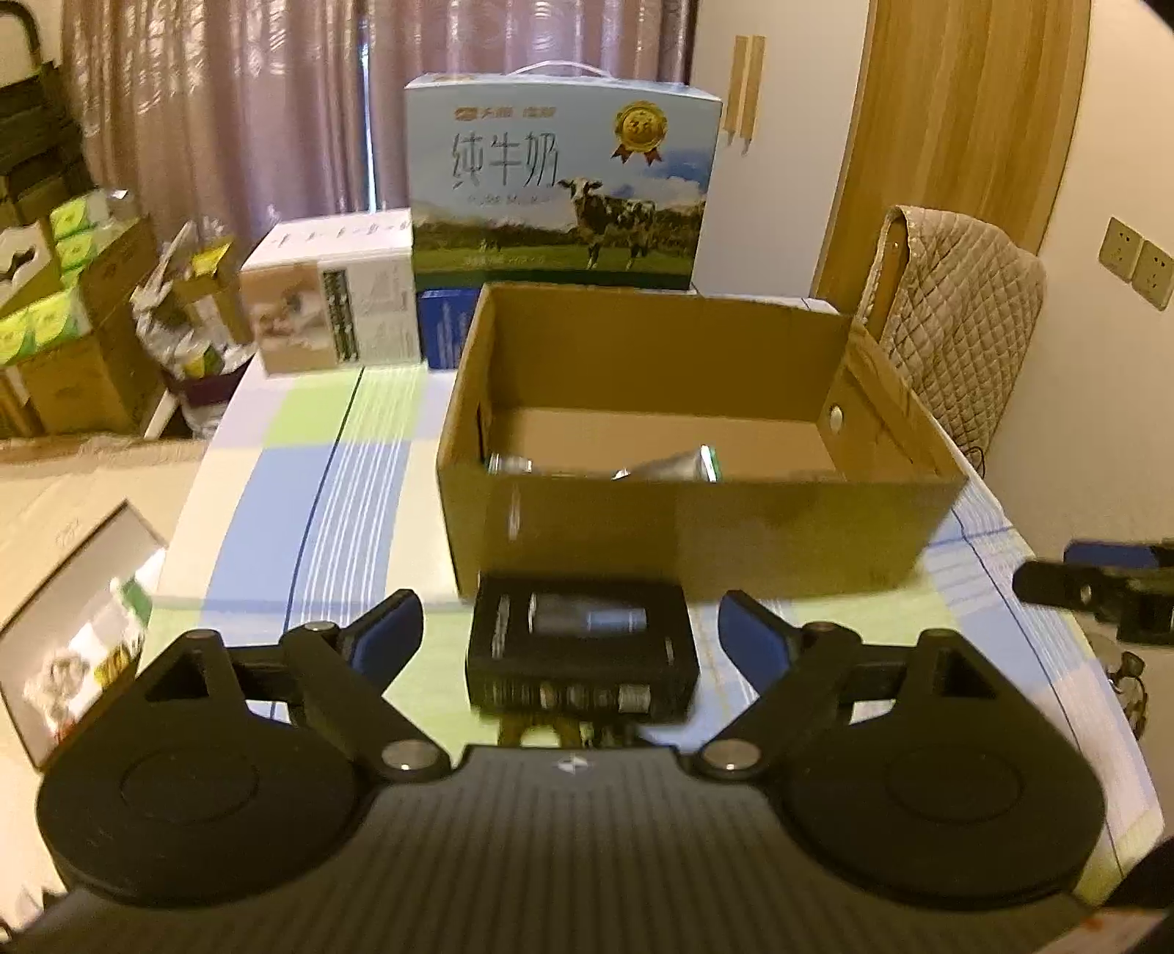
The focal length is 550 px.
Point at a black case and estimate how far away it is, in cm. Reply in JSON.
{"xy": [580, 653], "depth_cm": 28.5}
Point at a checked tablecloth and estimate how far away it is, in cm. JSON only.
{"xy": [315, 514], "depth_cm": 40.8}
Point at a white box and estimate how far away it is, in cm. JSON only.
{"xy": [330, 300], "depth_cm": 48.9}
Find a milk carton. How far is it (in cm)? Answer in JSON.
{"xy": [560, 172], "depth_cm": 42.9}
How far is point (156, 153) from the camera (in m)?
1.06
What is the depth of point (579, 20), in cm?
103.8
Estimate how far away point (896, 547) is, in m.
0.33
